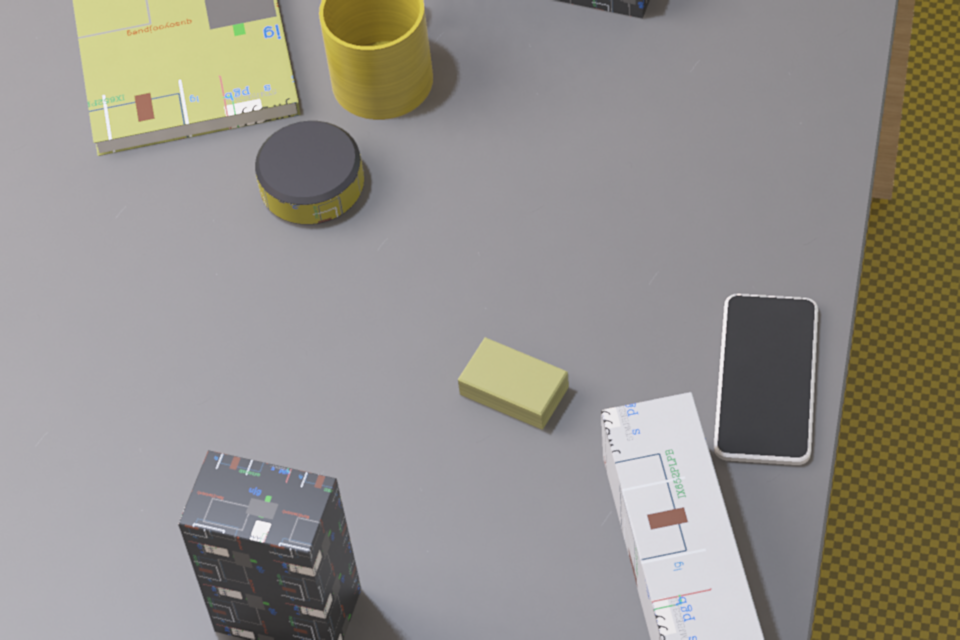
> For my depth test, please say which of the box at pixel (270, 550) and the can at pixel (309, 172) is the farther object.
the can
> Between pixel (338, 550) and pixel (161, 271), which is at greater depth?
pixel (161, 271)
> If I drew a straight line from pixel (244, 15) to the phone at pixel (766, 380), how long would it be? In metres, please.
0.56 meters
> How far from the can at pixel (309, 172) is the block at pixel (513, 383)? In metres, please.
0.26 meters
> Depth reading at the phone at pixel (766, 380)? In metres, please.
1.84 meters
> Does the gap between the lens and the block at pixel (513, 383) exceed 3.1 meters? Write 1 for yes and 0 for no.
0
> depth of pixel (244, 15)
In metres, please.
2.07 meters
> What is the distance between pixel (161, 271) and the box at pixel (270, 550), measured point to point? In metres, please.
0.39 meters
